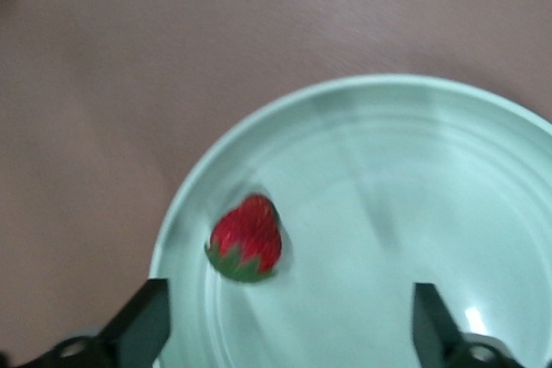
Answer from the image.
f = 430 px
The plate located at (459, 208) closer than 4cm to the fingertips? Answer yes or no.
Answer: no
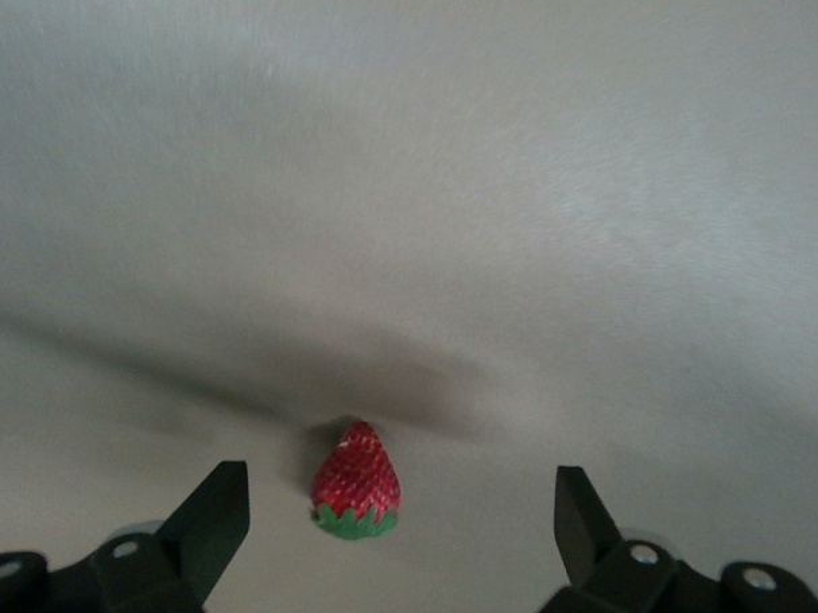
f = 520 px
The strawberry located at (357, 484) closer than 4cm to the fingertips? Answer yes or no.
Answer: yes
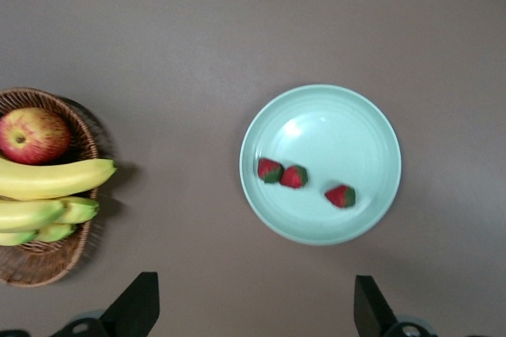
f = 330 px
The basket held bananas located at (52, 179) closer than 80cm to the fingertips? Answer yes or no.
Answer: yes
